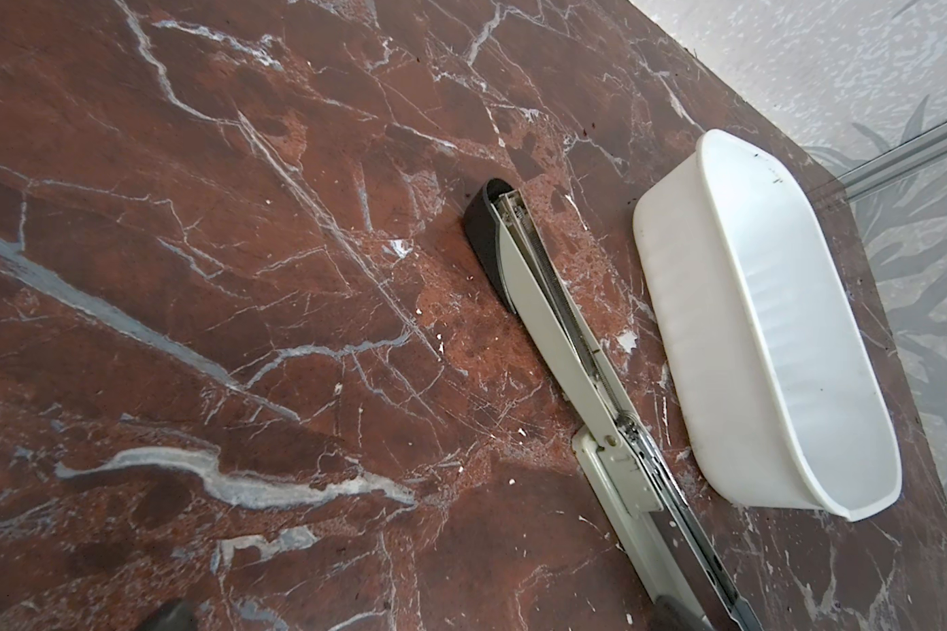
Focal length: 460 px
Suppose the long grey stapler located at (620, 456) was the goal and the gripper had been traveling to the left as the camera sees it. Has it overshot or stopped short?
overshot
Nudging the long grey stapler located at (620, 456) sideways with fingers on its left side in the camera's view: away from the gripper or toward the gripper?
away from the gripper
For the longest reach from an image edge to the white tub located at (765, 413), should the arm enter from the left or right edge?
left
